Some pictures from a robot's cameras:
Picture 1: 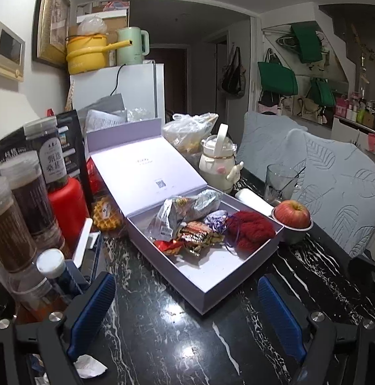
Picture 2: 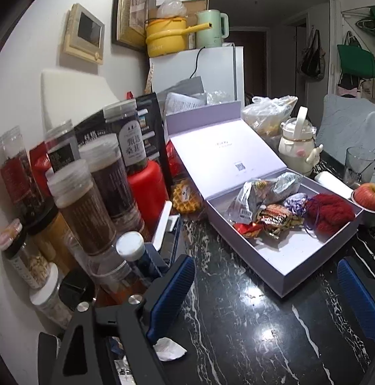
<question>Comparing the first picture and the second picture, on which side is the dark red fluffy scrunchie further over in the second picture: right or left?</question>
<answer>right</answer>
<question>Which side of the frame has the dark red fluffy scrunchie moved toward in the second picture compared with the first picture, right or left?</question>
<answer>right</answer>
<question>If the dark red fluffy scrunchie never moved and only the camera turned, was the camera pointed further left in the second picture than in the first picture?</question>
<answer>yes</answer>
